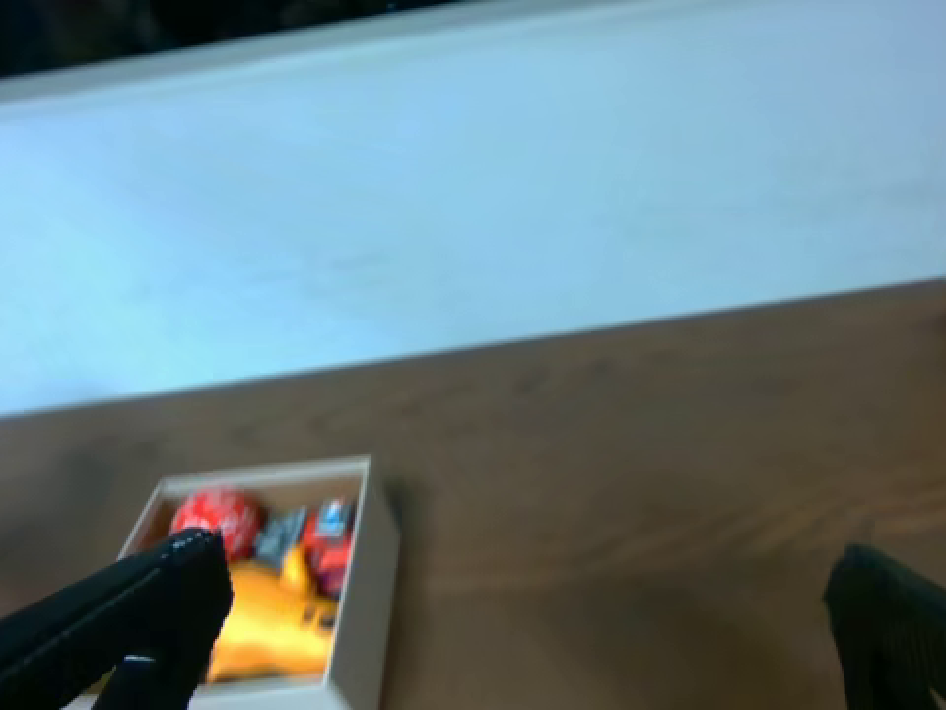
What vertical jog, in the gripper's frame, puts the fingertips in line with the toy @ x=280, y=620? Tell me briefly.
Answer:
28.9 cm down in the wrist view.
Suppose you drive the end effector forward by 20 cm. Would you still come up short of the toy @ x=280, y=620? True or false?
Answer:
True
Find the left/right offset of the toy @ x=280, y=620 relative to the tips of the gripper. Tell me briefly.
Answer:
Estimate: 17.3 cm left.
